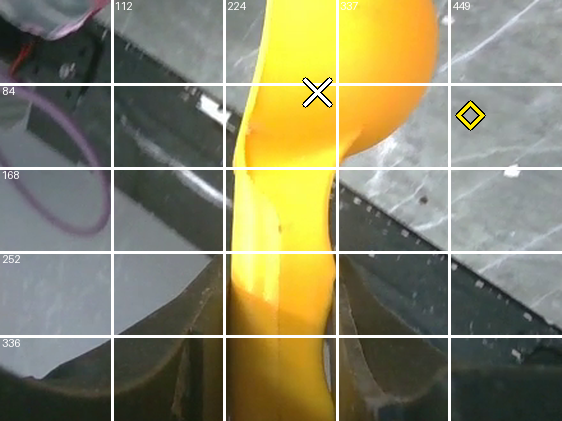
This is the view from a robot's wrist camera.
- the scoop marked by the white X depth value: 11.5 cm
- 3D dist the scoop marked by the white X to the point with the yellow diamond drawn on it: 27.2 cm
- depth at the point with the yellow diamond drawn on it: 35.8 cm
